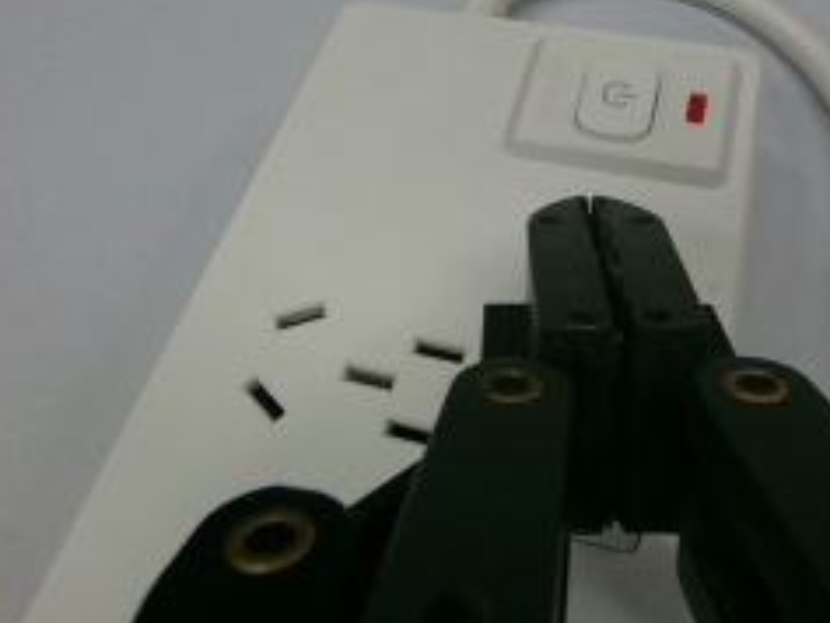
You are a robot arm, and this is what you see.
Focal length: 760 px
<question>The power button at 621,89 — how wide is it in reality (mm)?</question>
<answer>13 millimeters</answer>
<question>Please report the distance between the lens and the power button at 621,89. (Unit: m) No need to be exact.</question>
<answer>0.13 meters</answer>
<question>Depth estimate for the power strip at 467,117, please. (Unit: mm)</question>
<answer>137 millimeters</answer>
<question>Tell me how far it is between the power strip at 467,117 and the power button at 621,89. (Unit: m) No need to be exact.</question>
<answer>0.03 meters</answer>
